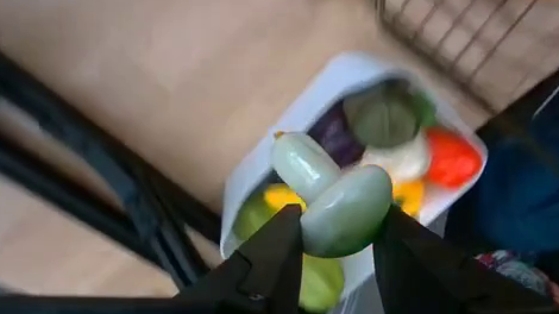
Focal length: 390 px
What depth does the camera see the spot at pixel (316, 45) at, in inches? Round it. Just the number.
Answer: 12
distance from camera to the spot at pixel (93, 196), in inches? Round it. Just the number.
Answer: 13
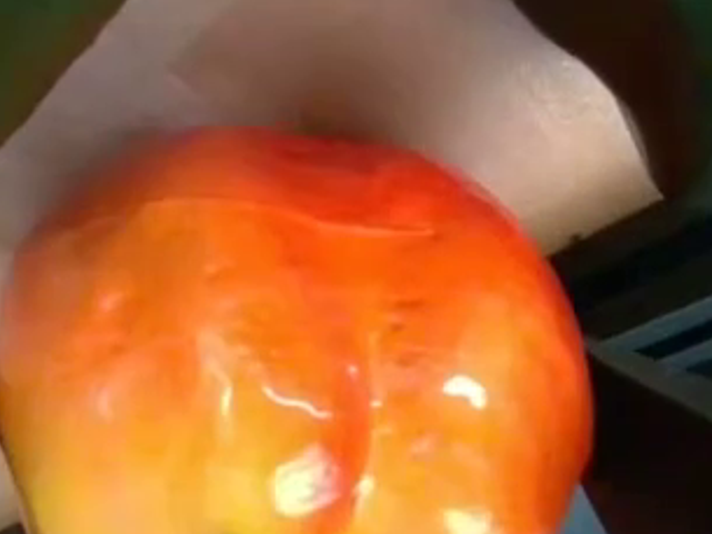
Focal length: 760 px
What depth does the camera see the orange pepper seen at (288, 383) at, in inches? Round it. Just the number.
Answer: 3
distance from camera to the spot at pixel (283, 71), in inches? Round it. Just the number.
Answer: 4
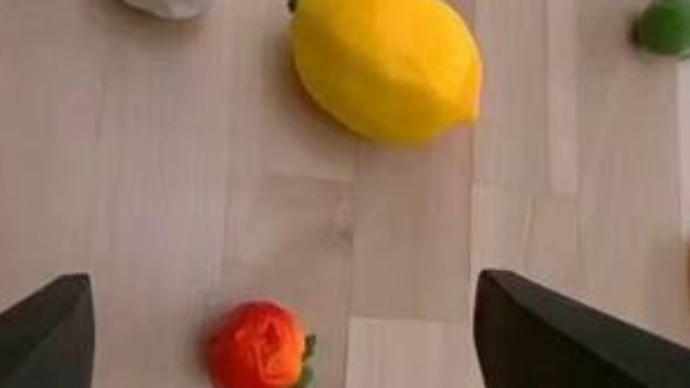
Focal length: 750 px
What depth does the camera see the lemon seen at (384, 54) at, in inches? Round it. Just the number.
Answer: 10
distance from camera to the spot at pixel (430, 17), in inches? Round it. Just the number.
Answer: 10
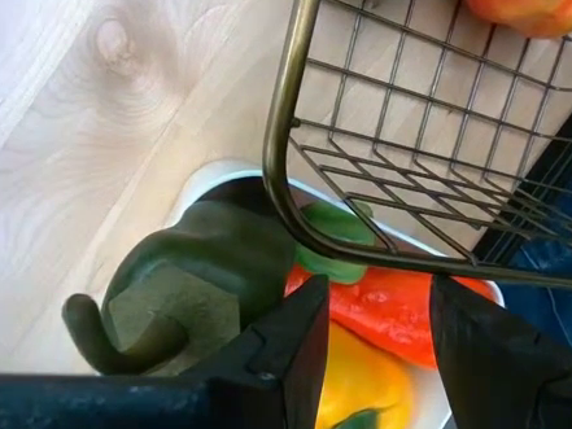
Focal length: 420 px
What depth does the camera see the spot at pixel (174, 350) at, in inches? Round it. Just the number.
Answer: 3
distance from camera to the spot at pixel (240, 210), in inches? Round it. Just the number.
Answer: 4
